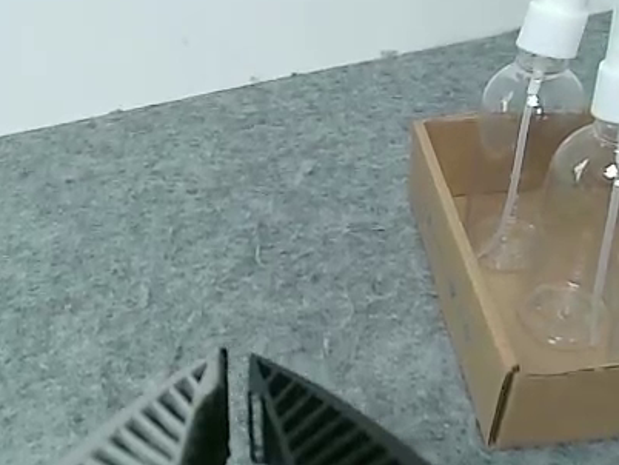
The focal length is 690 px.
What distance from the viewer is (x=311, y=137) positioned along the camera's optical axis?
0.381 meters

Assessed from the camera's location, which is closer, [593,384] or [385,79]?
[593,384]

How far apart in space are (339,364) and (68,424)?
106 mm

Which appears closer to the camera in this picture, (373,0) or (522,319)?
(522,319)

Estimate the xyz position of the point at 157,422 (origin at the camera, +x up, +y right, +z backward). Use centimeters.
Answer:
(-2.8, -2.3, -10.3)

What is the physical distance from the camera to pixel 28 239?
337 mm

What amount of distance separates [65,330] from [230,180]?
11.2 centimetres

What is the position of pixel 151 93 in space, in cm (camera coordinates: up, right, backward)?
(8.8, -10.0, -44.1)

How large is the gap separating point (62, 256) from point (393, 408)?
172 mm

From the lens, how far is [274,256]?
1.034ft

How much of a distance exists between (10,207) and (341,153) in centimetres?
17.3

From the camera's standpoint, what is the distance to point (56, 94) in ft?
1.402

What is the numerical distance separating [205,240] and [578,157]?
0.165 m

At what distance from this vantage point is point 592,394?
0.792 ft

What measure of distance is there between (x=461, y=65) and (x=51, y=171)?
24.7 centimetres

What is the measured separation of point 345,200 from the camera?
0.339m

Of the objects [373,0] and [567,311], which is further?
[373,0]

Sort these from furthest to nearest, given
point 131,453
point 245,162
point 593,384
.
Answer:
point 245,162 > point 593,384 > point 131,453

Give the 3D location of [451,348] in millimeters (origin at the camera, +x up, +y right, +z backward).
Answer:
(-46, 56, -275)

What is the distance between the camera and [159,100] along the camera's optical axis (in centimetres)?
44.3

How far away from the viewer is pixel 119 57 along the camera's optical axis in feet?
1.396

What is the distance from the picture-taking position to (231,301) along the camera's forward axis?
29.9 cm

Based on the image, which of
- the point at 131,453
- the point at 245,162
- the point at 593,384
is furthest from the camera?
the point at 245,162
